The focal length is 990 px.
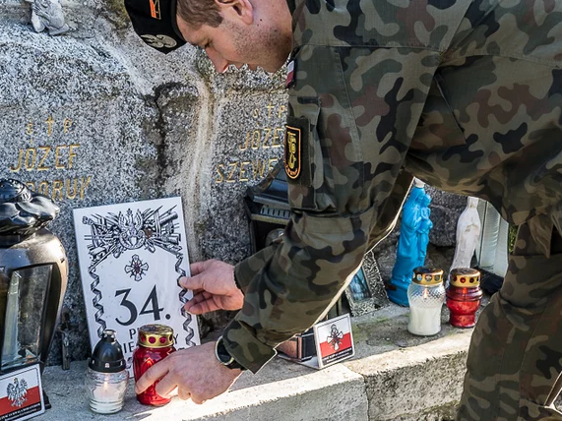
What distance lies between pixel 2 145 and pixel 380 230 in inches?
38.1

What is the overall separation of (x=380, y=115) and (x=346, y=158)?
10 cm

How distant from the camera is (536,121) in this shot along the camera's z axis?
5.97ft

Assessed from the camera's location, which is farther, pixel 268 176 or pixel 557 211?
pixel 268 176

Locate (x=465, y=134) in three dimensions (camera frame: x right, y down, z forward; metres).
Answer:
(0.35, -0.15, 1.88)

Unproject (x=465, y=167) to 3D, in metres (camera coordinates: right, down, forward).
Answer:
(0.36, -0.08, 1.93)

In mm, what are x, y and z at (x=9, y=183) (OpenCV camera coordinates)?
(-614, -61, 2291)

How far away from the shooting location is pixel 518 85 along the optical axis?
5.97ft

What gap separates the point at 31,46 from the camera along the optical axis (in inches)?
97.1

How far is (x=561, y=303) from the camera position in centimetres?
218

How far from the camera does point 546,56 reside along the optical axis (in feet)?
5.89

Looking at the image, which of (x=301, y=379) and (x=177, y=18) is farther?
(x=301, y=379)

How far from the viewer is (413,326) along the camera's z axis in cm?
280

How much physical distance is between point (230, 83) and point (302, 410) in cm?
93

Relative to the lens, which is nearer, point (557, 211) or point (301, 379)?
point (557, 211)

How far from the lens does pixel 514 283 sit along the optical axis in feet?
7.34

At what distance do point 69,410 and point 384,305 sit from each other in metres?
1.08

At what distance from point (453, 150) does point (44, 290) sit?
1008 mm

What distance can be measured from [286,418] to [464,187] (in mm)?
758

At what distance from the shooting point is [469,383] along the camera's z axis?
234 centimetres

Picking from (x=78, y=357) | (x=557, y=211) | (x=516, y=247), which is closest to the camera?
(x=557, y=211)

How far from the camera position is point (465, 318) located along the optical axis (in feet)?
9.35

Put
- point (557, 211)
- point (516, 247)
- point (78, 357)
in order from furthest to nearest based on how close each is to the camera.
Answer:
point (78, 357), point (516, 247), point (557, 211)
